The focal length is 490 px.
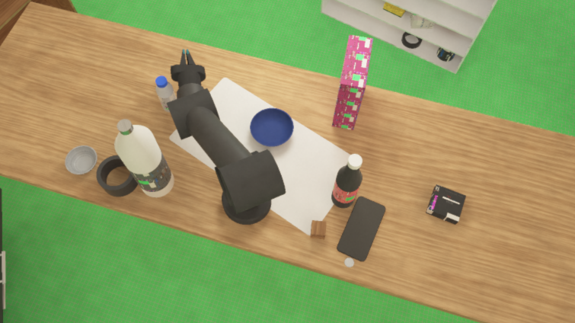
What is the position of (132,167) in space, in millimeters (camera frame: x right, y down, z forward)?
(-349, 13, 1096)

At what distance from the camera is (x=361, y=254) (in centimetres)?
121.1

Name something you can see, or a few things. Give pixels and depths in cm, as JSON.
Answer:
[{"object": "bottle", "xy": [164, 91], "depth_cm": 129.2}, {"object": "box", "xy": [352, 81], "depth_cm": 117.8}]

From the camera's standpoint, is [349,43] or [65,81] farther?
[65,81]

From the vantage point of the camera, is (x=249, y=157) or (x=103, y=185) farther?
(x=103, y=185)

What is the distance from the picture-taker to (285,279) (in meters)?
2.114

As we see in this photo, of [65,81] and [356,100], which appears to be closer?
[356,100]

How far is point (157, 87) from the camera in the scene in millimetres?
1291

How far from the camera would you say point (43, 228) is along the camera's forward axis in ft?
7.179

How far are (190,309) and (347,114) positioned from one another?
1205mm

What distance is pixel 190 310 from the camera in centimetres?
205.3

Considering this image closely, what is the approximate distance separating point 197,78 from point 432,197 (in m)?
0.672

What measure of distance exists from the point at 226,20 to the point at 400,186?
1.752 metres

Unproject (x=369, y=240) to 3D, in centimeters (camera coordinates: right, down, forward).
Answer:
(20.4, 19.6, 122.6)

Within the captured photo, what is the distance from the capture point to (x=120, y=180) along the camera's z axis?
4.231ft

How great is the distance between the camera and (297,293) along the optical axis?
6.859 ft

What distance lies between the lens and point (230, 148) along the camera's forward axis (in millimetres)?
1008

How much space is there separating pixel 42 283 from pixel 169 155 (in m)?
1.191
